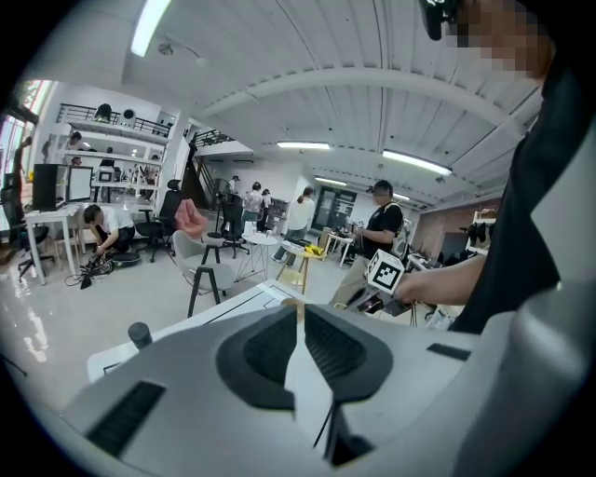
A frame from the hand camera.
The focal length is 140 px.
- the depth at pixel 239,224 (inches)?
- About 95 inches.
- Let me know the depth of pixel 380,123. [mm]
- Maybe 1698 millimetres.
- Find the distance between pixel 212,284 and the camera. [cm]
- 94 centimetres.
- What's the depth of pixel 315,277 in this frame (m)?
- 2.68 metres from the camera.
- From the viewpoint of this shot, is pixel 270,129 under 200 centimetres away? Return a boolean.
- False
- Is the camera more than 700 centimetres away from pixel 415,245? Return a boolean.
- False
